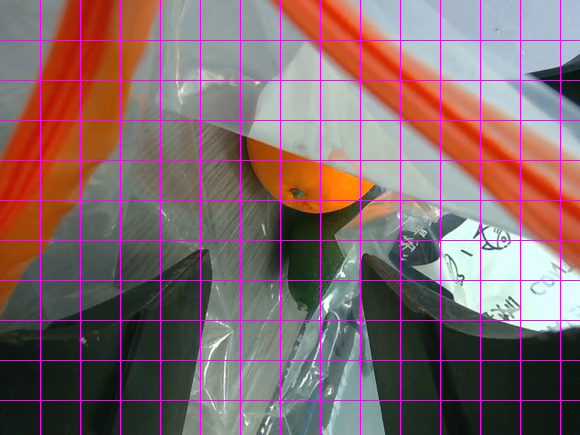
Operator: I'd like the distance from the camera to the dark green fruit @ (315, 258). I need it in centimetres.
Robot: It's roughly 21.2 cm from the lens.
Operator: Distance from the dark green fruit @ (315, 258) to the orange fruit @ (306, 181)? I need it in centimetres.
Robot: Straight line: 5.4 cm.
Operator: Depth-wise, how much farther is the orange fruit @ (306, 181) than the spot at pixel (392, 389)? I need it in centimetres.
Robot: About 7.7 cm.
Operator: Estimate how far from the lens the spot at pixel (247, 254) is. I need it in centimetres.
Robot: Roughly 20.5 cm.
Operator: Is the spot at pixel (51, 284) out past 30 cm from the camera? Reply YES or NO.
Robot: NO
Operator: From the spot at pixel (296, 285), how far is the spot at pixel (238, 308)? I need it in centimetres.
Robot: Somewhere around 3.8 cm.
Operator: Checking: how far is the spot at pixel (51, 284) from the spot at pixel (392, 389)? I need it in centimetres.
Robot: approx 11.0 cm
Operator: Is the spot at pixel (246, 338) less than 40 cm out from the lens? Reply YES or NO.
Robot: YES
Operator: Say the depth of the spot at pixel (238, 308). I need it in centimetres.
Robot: Looks like 20.0 cm.
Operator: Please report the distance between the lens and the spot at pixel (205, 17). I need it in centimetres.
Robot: That's 16.6 cm.
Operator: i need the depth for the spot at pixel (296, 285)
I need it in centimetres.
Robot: Close to 21.7 cm.
